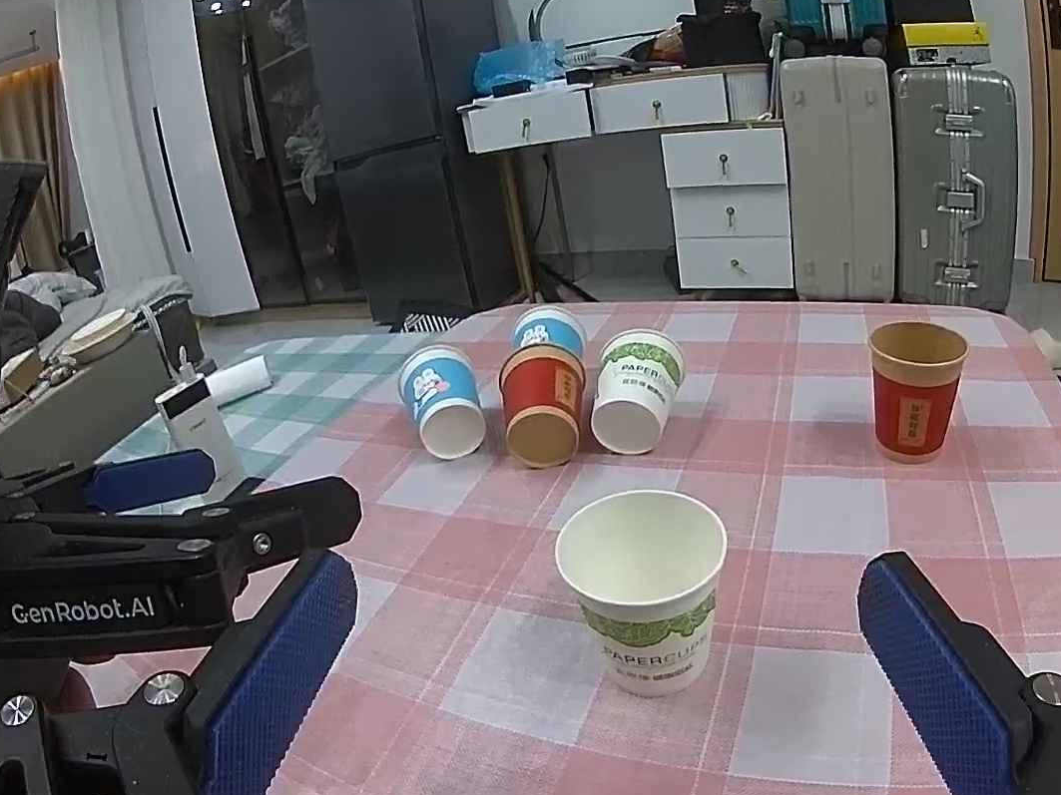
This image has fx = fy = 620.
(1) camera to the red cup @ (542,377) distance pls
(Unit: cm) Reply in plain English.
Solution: Roughly 48.6cm.
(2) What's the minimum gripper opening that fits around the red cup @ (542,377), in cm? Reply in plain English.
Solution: Close to 6.2cm.
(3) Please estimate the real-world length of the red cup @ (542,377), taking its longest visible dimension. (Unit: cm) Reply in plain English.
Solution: Around 10.4cm, longest side.
